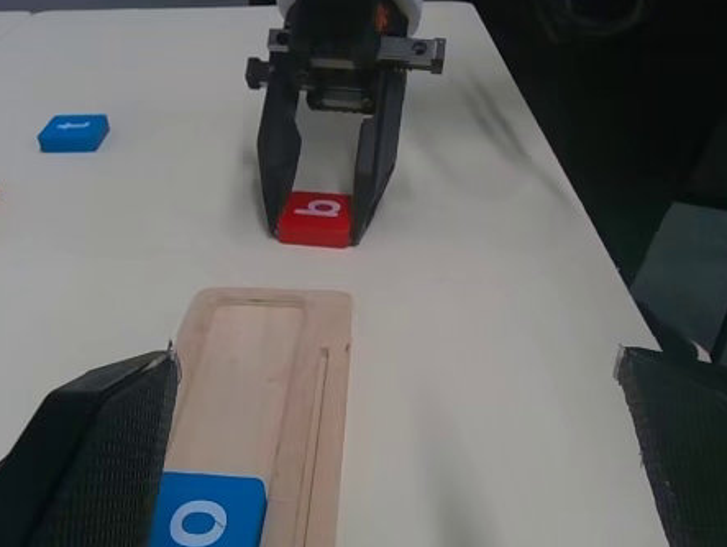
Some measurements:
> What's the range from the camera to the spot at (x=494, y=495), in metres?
0.18 metres
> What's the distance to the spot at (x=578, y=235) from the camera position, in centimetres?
29 centimetres
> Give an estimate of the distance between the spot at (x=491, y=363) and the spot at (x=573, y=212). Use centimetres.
12 centimetres
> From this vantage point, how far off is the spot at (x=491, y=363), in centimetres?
22 centimetres
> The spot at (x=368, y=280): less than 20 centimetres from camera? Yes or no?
No
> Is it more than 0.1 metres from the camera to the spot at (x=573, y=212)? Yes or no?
Yes
